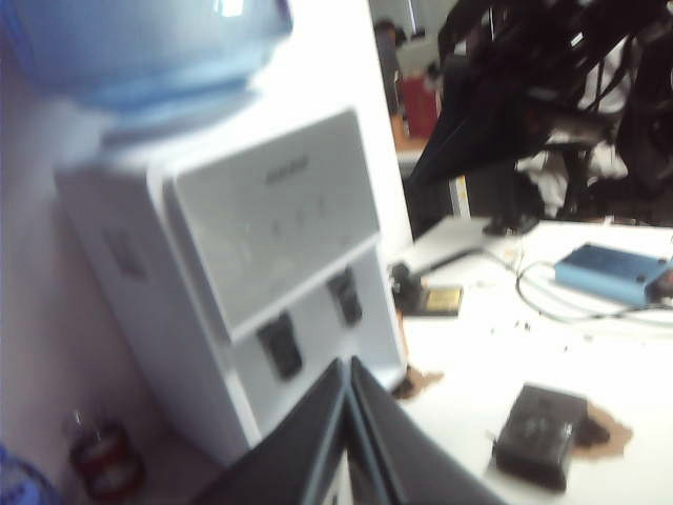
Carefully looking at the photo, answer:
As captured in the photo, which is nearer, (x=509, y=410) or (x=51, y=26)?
(x=51, y=26)

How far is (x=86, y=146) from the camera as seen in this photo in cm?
56.6

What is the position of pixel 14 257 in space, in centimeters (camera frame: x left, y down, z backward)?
(36.7, 0.3, -53.1)

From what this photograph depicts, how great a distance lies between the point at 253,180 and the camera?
426 mm

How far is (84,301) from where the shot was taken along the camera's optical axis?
58.8 centimetres

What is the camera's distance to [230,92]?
1.575ft

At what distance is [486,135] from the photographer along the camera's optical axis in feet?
1.03

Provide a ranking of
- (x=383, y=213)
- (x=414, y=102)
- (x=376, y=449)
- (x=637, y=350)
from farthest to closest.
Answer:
1. (x=414, y=102)
2. (x=383, y=213)
3. (x=637, y=350)
4. (x=376, y=449)

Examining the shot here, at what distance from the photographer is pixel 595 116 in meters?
0.27

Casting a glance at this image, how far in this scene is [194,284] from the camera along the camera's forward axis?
0.41 metres

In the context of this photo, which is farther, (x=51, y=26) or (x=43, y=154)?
(x=43, y=154)

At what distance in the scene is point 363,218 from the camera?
1.766 ft

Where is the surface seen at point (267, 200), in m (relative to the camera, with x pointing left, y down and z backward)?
(0.072, -0.050, -0.441)

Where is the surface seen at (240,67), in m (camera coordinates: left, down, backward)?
(0.101, -0.178, -0.458)

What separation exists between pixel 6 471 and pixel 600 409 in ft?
2.08

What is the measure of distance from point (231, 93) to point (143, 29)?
0.374 feet

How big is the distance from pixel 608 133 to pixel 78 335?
0.60 meters

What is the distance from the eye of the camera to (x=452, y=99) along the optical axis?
0.33 meters

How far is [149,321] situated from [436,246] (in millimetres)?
648

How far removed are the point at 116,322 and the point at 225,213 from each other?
30.7cm

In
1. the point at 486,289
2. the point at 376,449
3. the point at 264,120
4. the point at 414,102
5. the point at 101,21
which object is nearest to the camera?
the point at 376,449

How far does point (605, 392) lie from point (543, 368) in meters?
0.08

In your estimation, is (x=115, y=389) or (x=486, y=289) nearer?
(x=115, y=389)
